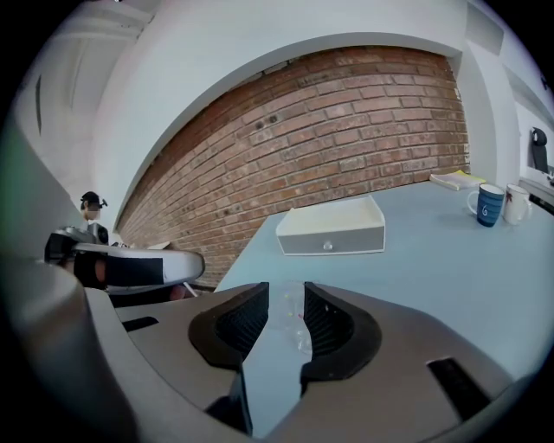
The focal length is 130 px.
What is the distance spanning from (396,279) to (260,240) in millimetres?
408

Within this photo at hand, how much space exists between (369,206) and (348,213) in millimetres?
53

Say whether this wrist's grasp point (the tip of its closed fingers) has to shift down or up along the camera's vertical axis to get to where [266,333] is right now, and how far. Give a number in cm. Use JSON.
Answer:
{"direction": "down", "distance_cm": 13.0}

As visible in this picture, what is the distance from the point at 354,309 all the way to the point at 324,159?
575mm

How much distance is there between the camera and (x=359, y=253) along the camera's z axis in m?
0.25

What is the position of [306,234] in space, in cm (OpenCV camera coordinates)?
(5.7, 3.0, 28.2)

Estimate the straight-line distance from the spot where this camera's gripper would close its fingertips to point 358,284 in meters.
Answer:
0.18

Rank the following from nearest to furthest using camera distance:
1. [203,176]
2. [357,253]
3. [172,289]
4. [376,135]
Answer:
[172,289]
[357,253]
[376,135]
[203,176]

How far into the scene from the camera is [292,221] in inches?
13.37

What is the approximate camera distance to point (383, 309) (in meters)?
0.05

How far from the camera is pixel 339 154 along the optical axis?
492 mm

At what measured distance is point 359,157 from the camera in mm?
475

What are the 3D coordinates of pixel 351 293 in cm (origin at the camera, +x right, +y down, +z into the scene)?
(4.9, 5.1, 7.6)

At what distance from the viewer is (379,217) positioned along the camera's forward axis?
8.59 inches

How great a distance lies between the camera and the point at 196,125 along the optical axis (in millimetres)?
562

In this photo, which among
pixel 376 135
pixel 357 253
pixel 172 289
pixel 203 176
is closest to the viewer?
pixel 172 289

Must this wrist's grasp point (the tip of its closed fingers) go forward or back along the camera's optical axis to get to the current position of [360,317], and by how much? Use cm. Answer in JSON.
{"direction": "back", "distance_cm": 5.7}

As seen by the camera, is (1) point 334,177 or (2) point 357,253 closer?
(2) point 357,253

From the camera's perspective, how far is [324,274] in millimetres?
246

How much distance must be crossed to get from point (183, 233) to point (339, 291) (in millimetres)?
1262

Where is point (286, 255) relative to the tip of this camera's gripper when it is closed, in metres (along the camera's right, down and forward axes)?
(0.021, 0.042, 0.237)

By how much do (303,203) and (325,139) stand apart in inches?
12.01

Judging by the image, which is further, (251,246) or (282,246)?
(251,246)

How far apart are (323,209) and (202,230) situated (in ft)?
2.98

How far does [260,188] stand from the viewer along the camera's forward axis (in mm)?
647

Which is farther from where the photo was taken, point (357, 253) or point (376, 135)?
point (376, 135)

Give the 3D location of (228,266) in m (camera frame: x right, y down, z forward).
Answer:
(-0.435, 0.378, 1.003)
